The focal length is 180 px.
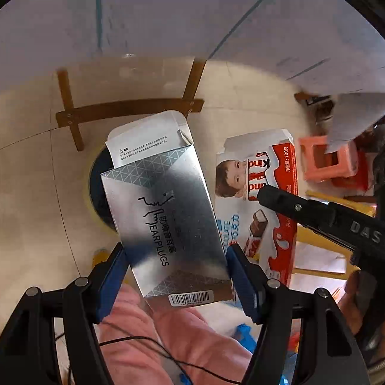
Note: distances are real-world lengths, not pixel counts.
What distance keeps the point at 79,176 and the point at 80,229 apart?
172mm

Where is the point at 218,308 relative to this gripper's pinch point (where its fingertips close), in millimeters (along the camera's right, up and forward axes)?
(136, -472, 559)

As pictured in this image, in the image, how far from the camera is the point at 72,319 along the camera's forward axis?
0.137 feet

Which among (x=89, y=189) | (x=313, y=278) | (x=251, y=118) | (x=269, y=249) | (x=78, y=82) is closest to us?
(x=269, y=249)

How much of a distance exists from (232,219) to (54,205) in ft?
1.82

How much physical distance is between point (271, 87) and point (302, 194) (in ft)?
2.03

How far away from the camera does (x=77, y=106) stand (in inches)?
19.19

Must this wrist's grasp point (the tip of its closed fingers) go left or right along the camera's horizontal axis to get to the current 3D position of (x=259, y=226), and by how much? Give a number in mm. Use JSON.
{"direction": "right", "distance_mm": 75}

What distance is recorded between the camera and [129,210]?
94 mm

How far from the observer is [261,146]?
0.550 ft

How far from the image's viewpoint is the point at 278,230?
0.474 ft

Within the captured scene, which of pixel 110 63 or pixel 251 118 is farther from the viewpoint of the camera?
pixel 251 118

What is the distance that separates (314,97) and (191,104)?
96.5 cm

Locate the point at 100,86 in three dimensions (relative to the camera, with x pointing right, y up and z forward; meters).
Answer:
(-0.320, 0.388, 0.516)

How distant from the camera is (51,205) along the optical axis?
0.46 metres

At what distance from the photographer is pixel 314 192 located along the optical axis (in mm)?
887

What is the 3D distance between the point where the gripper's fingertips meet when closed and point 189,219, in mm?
45

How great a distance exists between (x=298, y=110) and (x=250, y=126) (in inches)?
19.70

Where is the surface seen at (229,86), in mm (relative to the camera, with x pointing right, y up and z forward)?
(176, 478, 716)

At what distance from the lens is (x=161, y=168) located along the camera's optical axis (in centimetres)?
9.3

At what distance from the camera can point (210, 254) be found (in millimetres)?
95

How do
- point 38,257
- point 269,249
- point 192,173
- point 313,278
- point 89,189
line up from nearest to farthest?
1. point 192,173
2. point 269,249
3. point 89,189
4. point 38,257
5. point 313,278

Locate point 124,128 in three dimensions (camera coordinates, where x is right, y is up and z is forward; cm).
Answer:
(-4.0, 3.9, 9.9)

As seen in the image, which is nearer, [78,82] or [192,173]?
[192,173]

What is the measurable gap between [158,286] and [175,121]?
98 millimetres

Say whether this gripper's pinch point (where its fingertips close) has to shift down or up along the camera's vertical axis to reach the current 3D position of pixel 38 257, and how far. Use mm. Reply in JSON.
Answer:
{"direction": "down", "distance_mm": 177}

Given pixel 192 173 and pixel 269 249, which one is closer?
pixel 192 173
